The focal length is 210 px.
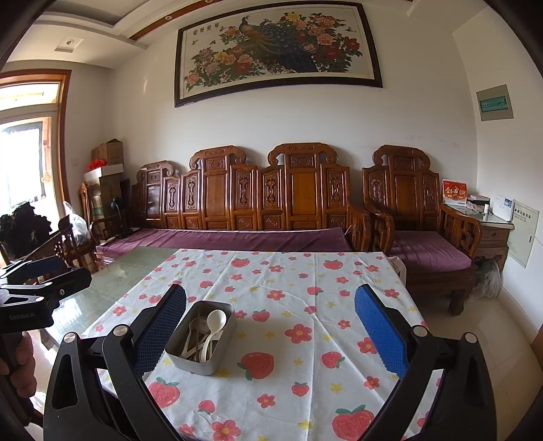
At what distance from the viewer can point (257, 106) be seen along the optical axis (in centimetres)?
147.4

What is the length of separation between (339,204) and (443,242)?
829mm

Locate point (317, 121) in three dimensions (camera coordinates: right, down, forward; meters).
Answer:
(0.364, -0.823, 1.428)

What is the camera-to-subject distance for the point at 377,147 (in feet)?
4.544

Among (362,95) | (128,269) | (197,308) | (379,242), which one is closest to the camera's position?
(197,308)

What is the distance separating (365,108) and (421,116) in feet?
1.718

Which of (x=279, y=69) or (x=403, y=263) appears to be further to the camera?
(x=279, y=69)

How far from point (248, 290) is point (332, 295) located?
0.279 m

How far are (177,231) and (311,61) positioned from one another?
1818 mm

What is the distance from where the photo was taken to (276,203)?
1576 mm

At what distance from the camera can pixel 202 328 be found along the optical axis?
485 mm

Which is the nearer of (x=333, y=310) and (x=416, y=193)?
(x=333, y=310)

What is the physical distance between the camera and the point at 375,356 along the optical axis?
37.3 centimetres

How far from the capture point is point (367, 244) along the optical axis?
37.20 inches

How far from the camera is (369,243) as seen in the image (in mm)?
938

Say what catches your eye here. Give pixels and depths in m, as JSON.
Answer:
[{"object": "tin", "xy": [200, 338], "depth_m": 0.468}]

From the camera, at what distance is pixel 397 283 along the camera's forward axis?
62.6cm

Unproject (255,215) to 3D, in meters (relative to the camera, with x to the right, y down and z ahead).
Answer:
(-0.116, -0.103, 1.618)
